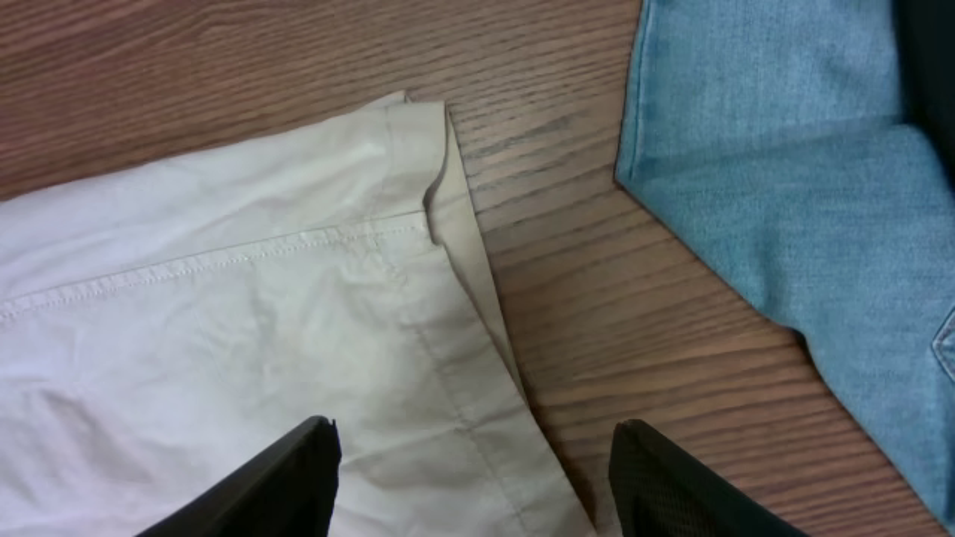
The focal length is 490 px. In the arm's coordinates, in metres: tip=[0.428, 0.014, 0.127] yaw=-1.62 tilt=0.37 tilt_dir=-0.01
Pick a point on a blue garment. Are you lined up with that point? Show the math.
Blue garment: at (778, 163)
Spot straight below the gripper: (478, 322)
Offset right in the image ≈ 0.128 m
Offset up in the image ≈ 0.072 m
Image right, in the arm's axes = (cos(yaw), sin(yaw)) = (cos(-1.62), sin(-1.62)) = (-0.049, -0.999)
Image up, in the arm's axes = (-sin(yaw), cos(yaw)) = (0.999, -0.049)
Move = offset right · image right + offset up · image up = 0.128 · (-0.049, -0.999) + 0.072 · (0.999, -0.049) = (0.066, -0.131) m
Goal = tip + move = (0.428, 0.014) + (0.066, -0.131) = (0.494, -0.117) m
Length of the move = √(0.066² + (-0.131)²) = 0.147 m
Lined up (within 0.02 m)? 0.147 ≥ 0.02, so no
